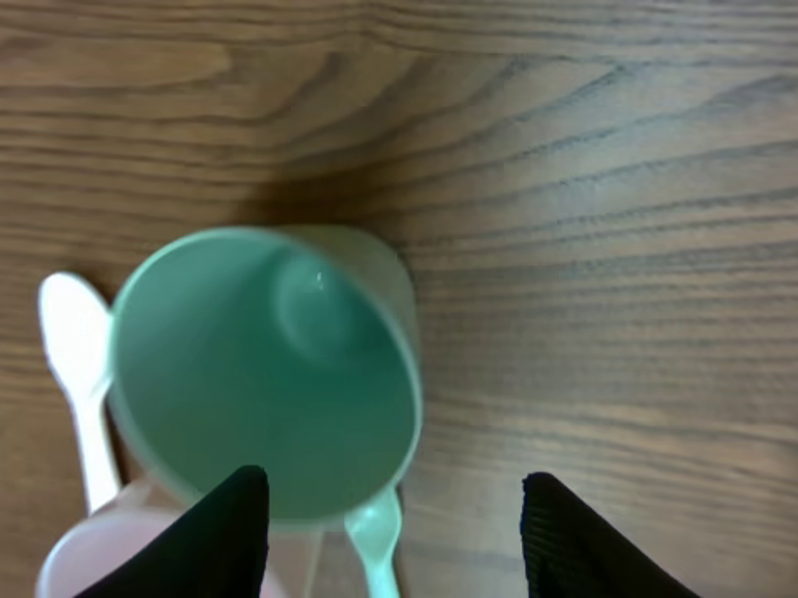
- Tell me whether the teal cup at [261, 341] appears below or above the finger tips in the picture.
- The teal cup at [261, 341] appears above the finger tips in the picture.
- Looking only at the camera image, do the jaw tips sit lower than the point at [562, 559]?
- No.
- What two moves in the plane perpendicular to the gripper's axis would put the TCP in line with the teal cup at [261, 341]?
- Go 4.8 centimetres to the left and 2.4 centimetres down.
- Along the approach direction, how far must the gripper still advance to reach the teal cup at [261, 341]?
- I'd say 9.4 centimetres.
